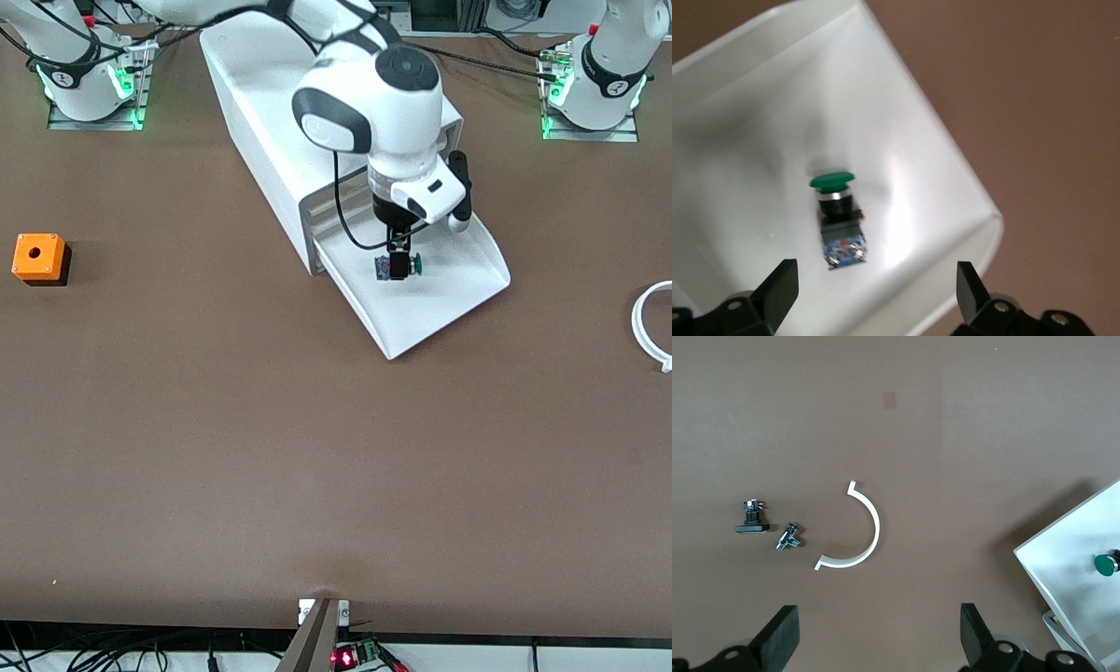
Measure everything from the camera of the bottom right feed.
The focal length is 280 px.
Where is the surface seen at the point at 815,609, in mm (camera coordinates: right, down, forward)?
(-174, 230, 590)

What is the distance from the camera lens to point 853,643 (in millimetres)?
609

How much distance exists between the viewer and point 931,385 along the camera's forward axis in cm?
51.1

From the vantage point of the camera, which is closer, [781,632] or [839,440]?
[781,632]

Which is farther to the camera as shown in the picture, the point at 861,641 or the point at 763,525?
the point at 861,641

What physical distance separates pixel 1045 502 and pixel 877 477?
0.350 metres

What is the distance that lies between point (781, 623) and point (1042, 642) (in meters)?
0.687

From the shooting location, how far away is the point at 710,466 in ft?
1.727

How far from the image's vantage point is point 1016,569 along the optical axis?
587 millimetres

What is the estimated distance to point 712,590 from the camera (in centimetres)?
57.5

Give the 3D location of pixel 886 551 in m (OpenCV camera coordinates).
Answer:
(-0.020, 0.098, 0.570)

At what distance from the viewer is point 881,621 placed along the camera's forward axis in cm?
60.0

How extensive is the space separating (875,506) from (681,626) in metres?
0.495

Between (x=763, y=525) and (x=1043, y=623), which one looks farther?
(x=1043, y=623)

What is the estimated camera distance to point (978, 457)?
1.768 feet

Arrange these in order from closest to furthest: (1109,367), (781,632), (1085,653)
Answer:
(781,632), (1085,653), (1109,367)

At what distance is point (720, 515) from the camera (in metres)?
0.545

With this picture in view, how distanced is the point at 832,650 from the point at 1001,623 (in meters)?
0.385

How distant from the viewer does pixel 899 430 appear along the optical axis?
0.525m

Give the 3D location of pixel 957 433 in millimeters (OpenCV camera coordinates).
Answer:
(117, -137, 529)

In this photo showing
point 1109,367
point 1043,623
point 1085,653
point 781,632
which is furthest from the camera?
point 1043,623

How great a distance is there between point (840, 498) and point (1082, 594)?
0.531 metres

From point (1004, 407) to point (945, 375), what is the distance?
0.129 meters
